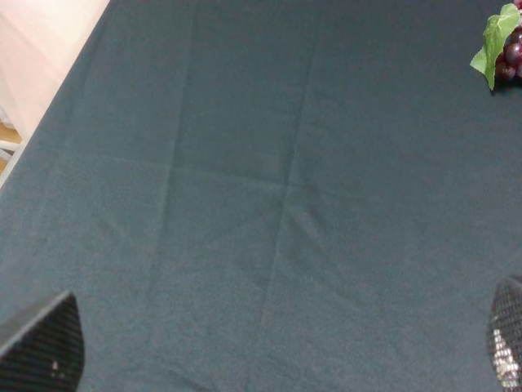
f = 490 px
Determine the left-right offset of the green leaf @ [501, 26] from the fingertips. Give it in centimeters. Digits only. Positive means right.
21.6
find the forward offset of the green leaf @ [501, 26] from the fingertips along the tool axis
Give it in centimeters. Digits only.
38.2
